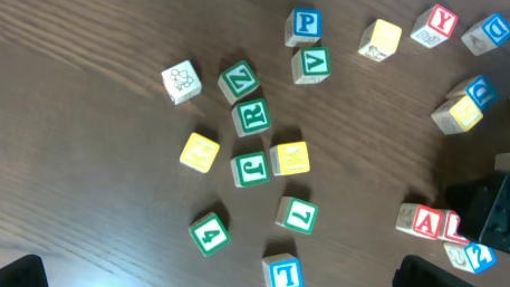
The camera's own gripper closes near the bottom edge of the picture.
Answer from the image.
The TCP must translate sideways to align with the yellow cube at pixel 201,149, by 1.6 cm to the left.
The gripper's remaining advance to be level with the yellow cube at pixel 201,149 is 24.4 cm.
